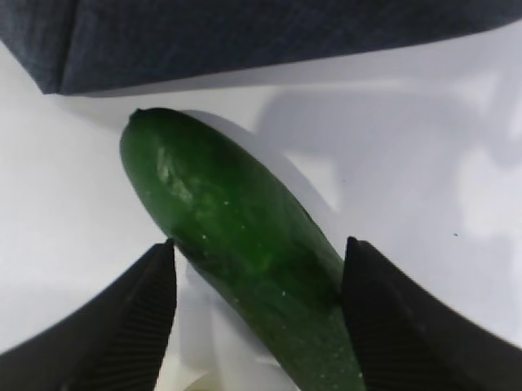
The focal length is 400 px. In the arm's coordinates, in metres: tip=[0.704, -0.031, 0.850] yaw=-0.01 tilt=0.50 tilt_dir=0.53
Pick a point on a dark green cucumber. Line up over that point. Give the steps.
Dark green cucumber: at (238, 224)
Spot straight below the gripper: (259, 264)
Gap right in the picture ≈ -0.008 m
Gap up in the picture ≈ 0.015 m
Picture right, in the arm's axes = (cos(yaw), sin(yaw)) = (cos(-0.01), sin(-0.01)) = (1.000, -0.010)
Picture up, in the arm's axes = (-sin(yaw), cos(yaw)) = (0.010, 1.000)
Move = gap right × picture right + gap up × picture up = -0.008 × (1.000, -0.010) + 0.015 × (0.010, 1.000) = (-0.008, 0.015) m
Goal = tip + move = (0.704, -0.031) + (-0.008, 0.015) = (0.696, -0.016) m
Length of the move = √((-0.008)² + 0.015²) = 0.017 m
Lined up to begin with (within 0.02 m)? 0.017 < 0.02, so yes
